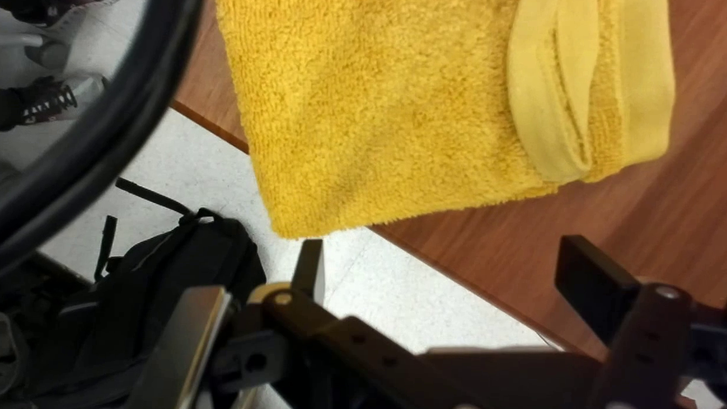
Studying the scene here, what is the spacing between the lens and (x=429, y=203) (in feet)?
0.531

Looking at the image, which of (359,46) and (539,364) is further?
(359,46)

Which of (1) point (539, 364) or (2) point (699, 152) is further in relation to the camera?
(2) point (699, 152)

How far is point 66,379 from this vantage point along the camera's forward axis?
0.642 m

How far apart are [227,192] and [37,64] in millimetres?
506

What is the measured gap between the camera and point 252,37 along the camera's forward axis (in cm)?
16.4

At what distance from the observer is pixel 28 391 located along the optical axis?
0.659 meters

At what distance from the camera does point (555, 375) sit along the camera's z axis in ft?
0.282

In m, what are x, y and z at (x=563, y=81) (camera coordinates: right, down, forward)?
(0.064, -0.039, 0.137)

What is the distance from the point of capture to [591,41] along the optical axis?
0.454 feet

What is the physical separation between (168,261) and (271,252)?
0.218 m

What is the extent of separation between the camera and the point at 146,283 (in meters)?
0.779

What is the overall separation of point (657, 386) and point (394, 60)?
0.122 metres

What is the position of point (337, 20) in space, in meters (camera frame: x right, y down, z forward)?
(-0.009, -0.067, 0.158)

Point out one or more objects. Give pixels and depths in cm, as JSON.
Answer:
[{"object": "tabletop", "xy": [638, 215], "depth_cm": 16.7}, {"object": "towel", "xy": [391, 111], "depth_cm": 15.8}]

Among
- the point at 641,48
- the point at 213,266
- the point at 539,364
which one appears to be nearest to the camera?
the point at 539,364

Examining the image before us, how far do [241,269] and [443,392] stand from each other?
0.878m

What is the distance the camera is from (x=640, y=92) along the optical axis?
143mm
